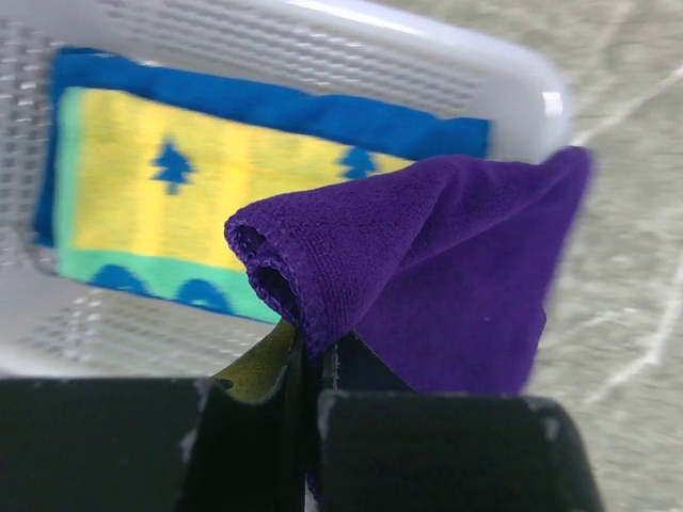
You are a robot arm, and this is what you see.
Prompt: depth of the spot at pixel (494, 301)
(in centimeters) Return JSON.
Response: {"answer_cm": 25.8}

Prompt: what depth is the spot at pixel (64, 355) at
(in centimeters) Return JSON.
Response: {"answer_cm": 29.7}

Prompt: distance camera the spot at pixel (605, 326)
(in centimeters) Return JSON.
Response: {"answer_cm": 34.5}

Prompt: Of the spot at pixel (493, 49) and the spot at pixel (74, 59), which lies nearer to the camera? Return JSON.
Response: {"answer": "spot at pixel (493, 49)"}

